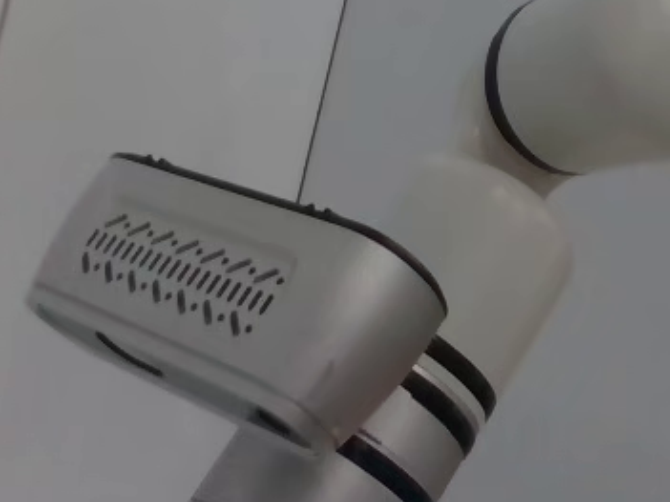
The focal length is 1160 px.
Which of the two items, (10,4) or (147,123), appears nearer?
(10,4)

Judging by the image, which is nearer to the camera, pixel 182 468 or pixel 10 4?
pixel 10 4

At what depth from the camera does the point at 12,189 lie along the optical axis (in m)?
0.65

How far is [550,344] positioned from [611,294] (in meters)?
0.06

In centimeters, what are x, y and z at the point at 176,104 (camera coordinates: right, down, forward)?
(-10.6, -9.9, 78.6)

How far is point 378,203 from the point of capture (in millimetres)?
958

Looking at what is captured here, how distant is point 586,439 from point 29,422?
418 mm

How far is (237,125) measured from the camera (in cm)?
86.6

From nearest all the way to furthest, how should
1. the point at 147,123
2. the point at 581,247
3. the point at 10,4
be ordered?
the point at 10,4
the point at 147,123
the point at 581,247

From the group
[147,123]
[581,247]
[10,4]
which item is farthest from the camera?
[581,247]

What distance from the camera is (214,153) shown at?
841 mm

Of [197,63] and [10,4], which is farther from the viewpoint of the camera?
[197,63]

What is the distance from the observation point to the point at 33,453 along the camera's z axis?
2.315 feet

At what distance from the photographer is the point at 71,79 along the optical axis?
68.2 centimetres

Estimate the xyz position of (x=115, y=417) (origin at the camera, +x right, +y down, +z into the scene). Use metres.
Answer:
(-0.146, 0.111, 0.776)

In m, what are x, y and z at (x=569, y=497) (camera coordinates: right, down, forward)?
(0.178, 0.187, 0.876)

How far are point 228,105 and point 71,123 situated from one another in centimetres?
17.8

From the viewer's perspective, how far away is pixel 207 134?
0.83 metres

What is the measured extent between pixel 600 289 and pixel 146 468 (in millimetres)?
369

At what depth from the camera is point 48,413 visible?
0.71 meters

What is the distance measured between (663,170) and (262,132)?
12.28 inches

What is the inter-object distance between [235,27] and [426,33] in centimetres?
19.9

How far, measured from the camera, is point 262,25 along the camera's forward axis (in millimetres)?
876
